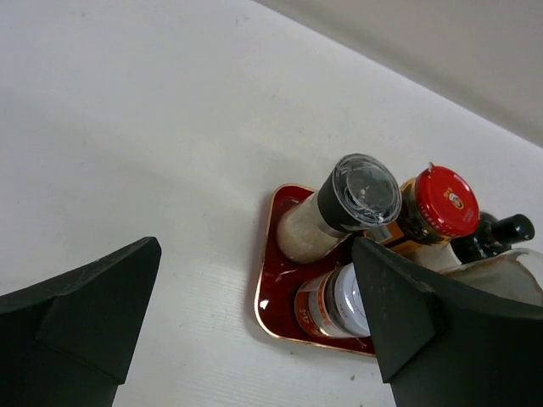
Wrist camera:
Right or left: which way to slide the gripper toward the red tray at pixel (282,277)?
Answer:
To bring the tool in line with the red tray at pixel (282,277), nudge it right.
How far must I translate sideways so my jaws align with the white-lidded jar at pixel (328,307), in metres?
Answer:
The lateral offset of the white-lidded jar at pixel (328,307) from the gripper fingertips is 0.058 metres right.
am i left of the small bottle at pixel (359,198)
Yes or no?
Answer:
Yes
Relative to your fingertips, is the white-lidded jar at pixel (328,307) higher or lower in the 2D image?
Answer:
The white-lidded jar at pixel (328,307) is lower in the 2D image.
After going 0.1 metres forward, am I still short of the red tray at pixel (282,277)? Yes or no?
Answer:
No
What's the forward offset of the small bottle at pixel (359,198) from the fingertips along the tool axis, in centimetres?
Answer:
The remaining forward travel before the fingers are even with the small bottle at pixel (359,198) is 8.2 centimetres.
